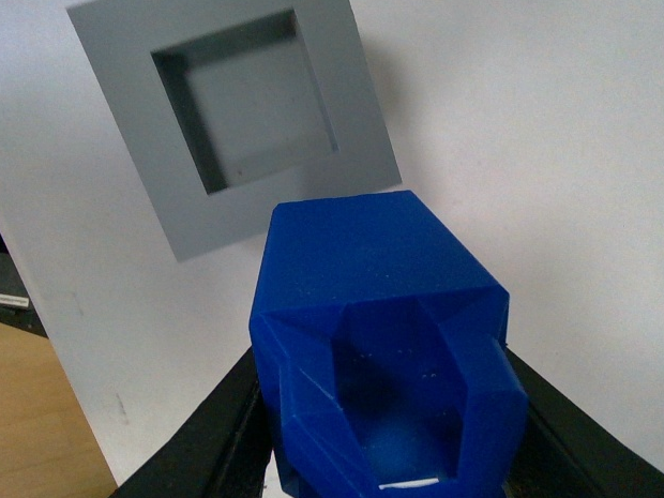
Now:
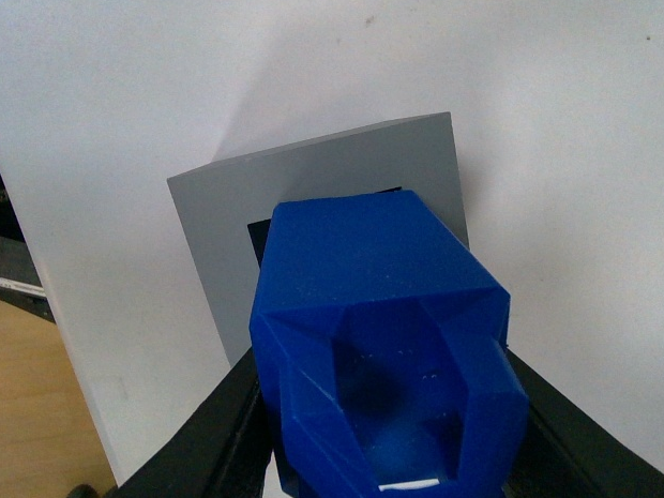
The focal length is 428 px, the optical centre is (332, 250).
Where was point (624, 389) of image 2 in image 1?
[572, 276]
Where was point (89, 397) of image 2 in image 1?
[43, 317]
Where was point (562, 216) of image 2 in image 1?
[484, 104]
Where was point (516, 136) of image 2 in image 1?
[428, 27]
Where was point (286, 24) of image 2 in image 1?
out of view
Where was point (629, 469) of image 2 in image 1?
on the gripper
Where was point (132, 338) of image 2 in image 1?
[79, 253]
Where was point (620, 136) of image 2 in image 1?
[528, 22]
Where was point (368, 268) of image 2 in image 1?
on the gripper
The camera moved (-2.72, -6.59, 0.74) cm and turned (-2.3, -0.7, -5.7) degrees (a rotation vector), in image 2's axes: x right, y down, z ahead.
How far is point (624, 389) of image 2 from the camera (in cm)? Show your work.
Match in image 1: (572, 276)
Lens distortion: small
With the camera's turn undone = (572, 276) rotated by (2.3, 0.7, 5.7) degrees = (575, 283)
Parallax in y = 283 - 389 = -106 px
Pixels from centre = 283 - 250 = 33 px
Depth = (focal length * move down - pixels from centre * move ahead) / parallax = (428 * (-6.59) - 33 * 0.74) / (-106) = (-2820.52 - 24.42) / (-106) = -2844.94 / (-106) = 26.8 cm
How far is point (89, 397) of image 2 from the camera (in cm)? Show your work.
Match in image 1: (43, 317)
Lens distortion: small
With the camera's turn undone = (43, 317) rotated by (2.3, 0.7, 5.7) degrees = (47, 271)
Parallax in y = 271 - 397 = -126 px
Pixels from centre = 271 - 250 = 21 px
Depth = (focal length * move down - pixels from centre * move ahead) / parallax = (428 * (-6.59) - 21 * 0.74) / (-126) = (-2820.52 - 15.54) / (-126) = -2836.06 / (-126) = 22.5 cm
